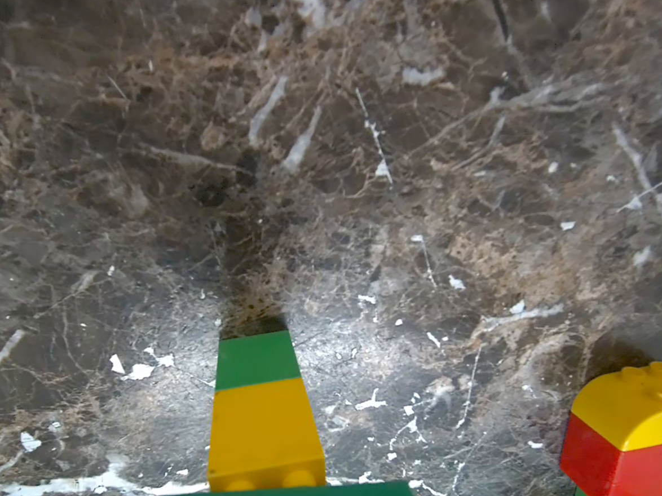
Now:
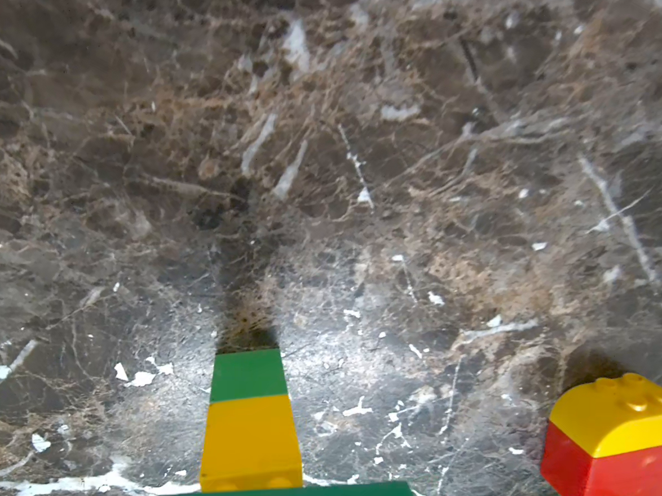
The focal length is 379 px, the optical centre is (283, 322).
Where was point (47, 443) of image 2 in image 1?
[37, 442]
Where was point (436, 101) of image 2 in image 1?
[463, 63]
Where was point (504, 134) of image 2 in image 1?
[534, 102]
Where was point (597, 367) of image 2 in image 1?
[623, 356]
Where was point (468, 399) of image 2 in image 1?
[487, 390]
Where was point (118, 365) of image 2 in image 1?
[114, 357]
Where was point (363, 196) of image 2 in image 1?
[382, 169]
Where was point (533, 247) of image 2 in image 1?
[561, 226]
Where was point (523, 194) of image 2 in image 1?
[552, 168]
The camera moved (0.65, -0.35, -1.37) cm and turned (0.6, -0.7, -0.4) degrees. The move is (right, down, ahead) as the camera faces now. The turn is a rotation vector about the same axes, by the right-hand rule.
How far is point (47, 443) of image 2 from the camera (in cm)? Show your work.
In image 1: (37, 442)
Lens distortion: small, but non-square pixels can throw off triangulation
Estimated depth ≈ 19.1 cm
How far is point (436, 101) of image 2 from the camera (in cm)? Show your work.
In image 1: (463, 63)
Lens distortion: small, but non-square pixels can throw off triangulation
Estimated depth ≈ 15.3 cm
